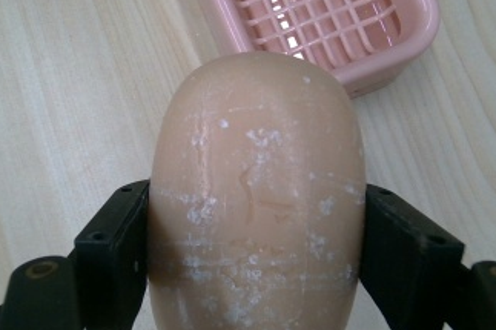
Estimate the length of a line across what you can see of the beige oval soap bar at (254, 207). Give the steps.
True size ≈ 5.2 cm
Opposite edges: (149, 207), (363, 207)
Size in the image = 363 - 149 = 214 px
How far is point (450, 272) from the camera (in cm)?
6.6
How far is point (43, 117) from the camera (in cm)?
17.2
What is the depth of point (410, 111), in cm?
16.5
